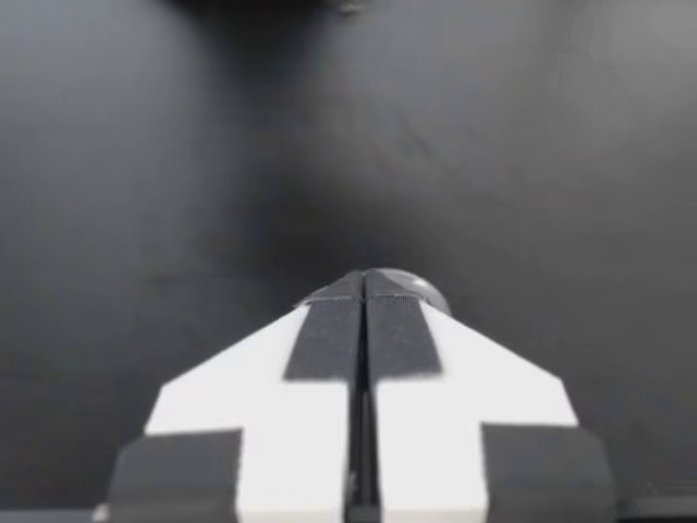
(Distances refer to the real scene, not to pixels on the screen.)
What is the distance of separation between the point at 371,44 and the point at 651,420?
0.26m

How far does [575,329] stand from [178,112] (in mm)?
229

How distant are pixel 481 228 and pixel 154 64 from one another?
207mm

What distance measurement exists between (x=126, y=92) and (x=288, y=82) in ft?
0.28

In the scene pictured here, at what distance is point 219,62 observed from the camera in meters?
0.40

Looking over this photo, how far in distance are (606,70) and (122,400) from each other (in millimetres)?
323

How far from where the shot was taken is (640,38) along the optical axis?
0.43m

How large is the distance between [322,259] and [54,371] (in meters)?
0.12

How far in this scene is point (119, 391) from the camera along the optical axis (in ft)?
0.88

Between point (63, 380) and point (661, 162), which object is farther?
point (661, 162)

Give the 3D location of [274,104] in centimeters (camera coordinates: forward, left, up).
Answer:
(37.8, 5.2, 8.4)

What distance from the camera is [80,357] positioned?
0.906 feet

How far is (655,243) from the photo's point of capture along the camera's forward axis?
332mm

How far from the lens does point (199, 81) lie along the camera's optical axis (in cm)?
38.4

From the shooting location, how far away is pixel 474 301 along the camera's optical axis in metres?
0.31

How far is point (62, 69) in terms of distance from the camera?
0.38 metres

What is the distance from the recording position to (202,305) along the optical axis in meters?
0.29

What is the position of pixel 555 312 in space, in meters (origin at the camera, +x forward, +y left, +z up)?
(0.305, -0.081, -0.024)

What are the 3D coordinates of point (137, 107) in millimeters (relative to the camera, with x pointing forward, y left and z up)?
(368, 123, 80)

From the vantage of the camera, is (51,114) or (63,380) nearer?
(63,380)

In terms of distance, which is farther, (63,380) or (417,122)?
(417,122)
